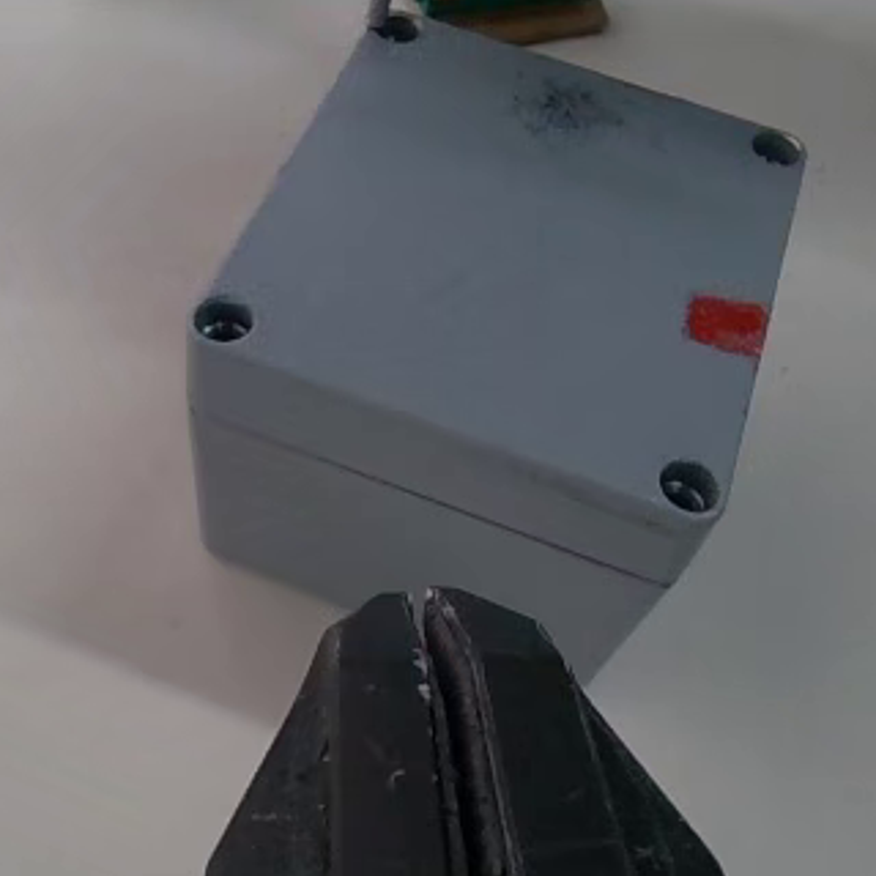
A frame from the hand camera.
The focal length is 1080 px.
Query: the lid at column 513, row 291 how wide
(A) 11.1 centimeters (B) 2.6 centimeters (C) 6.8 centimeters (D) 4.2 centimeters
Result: (C) 6.8 centimeters
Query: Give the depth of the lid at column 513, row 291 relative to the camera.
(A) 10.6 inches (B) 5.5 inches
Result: (B) 5.5 inches
